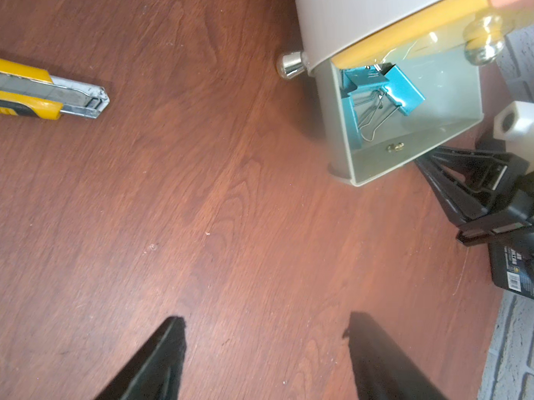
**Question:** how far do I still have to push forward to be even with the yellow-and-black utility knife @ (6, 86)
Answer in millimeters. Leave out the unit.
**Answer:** 90

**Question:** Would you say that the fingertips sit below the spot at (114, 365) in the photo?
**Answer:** no

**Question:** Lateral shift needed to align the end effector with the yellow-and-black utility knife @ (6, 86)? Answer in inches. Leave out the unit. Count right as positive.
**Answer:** -6

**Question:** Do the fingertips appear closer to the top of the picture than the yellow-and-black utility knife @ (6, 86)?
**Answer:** no

